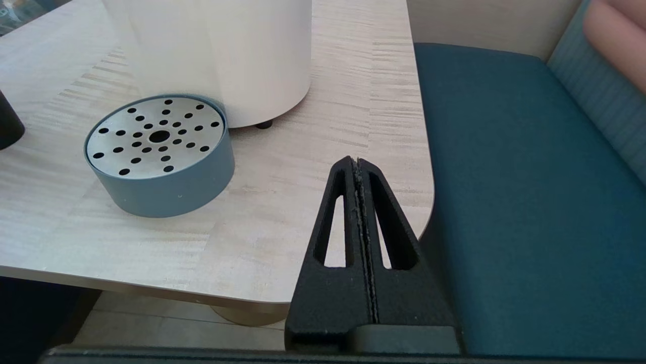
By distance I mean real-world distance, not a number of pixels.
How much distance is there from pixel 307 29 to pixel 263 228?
0.722 feet

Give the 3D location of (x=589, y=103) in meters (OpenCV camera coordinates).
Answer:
(0.840, -0.250, 1.006)

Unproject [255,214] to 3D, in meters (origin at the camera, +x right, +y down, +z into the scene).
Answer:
(-0.061, 0.027, 0.292)

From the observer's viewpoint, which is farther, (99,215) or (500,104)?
(500,104)

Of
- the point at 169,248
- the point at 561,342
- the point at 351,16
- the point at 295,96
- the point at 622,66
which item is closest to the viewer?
the point at 169,248

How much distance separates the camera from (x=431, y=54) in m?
1.171

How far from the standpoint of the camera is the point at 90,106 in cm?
40.7

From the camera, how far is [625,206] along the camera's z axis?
71.5cm

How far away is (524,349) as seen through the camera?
50.8 cm

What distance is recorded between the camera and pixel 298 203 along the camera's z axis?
301mm

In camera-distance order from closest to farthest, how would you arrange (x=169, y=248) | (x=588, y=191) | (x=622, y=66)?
(x=169, y=248) < (x=588, y=191) < (x=622, y=66)

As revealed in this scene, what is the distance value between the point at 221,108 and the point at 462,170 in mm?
626

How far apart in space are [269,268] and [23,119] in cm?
37.3

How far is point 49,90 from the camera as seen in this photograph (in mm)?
433

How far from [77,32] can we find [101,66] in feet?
0.530

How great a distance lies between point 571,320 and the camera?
1.777 ft

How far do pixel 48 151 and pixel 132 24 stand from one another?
0.594ft

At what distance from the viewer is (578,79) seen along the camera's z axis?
3.471 feet

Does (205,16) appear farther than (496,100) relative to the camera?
No

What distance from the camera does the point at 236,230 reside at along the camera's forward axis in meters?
0.280

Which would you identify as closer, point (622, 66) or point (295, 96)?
point (295, 96)

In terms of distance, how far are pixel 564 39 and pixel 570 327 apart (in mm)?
1082

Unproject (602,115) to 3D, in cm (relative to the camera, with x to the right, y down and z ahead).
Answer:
(82.8, -20.3, 94.5)
